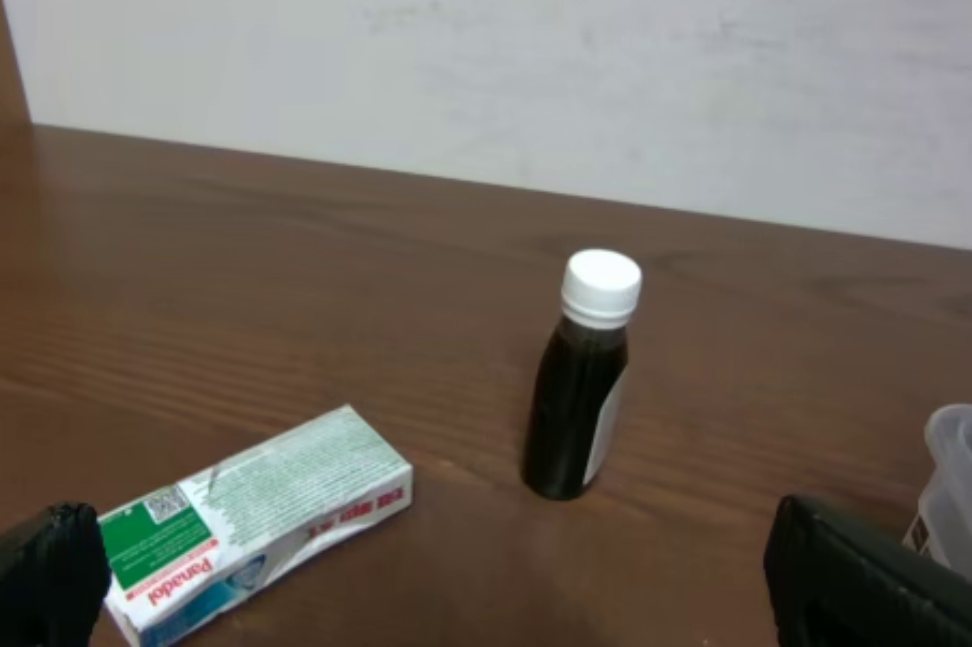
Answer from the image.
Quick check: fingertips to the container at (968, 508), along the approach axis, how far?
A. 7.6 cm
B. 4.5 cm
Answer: A
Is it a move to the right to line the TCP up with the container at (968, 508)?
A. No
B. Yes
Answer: B
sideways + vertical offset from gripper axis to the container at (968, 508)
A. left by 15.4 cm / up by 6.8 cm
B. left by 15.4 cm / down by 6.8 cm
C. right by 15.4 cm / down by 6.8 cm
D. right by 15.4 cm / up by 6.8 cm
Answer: C
